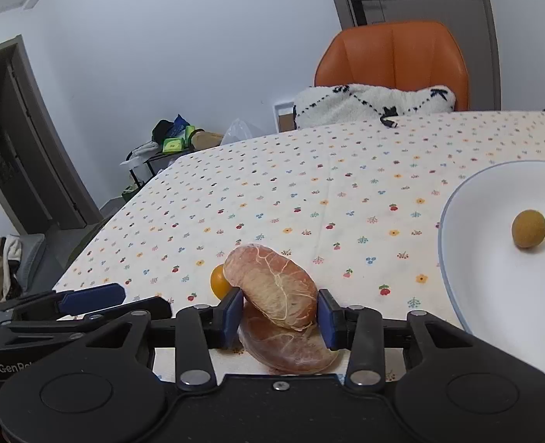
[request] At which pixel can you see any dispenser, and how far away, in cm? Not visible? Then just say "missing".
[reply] missing
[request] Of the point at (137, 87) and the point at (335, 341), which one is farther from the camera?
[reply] Farther: the point at (137, 87)
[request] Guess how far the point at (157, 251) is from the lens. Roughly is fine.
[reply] About 29 centimeters.
